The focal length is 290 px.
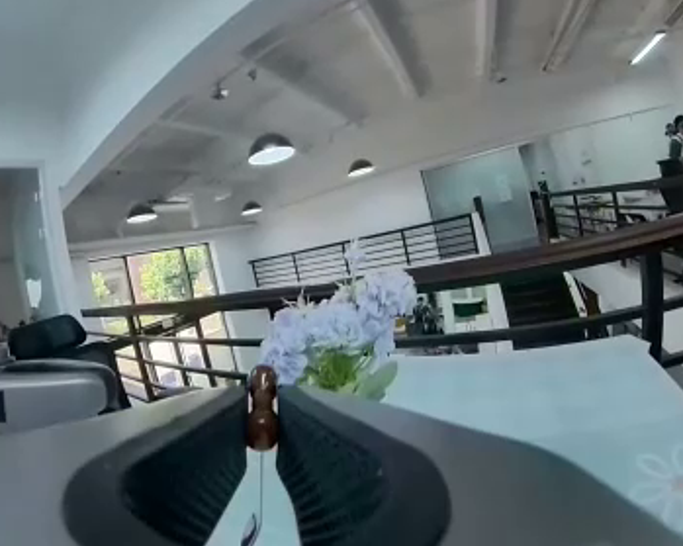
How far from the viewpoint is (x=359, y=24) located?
3035mm

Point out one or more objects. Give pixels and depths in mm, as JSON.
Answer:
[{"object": "brown knob", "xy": [261, 408], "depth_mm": 102}]

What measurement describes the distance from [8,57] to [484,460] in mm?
3784

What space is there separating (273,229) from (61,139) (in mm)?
5013

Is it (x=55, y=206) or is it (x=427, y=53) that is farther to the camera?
(x=427, y=53)

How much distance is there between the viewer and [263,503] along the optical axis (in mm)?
427

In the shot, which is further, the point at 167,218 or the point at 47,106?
the point at 167,218

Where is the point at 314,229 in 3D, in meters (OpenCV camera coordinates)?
(-0.594, -0.961, 6.606)

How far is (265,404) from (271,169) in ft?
22.347

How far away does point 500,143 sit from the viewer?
522.8 cm

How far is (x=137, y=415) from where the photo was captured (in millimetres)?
67

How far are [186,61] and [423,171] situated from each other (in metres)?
5.592

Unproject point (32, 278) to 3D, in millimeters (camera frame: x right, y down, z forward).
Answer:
(-3089, 170, 1983)

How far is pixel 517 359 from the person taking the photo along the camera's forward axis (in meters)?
0.746

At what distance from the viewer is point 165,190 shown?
481.8cm

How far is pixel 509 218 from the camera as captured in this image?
18.628ft

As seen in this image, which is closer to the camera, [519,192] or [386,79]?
[386,79]

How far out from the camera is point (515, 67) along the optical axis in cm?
468.8
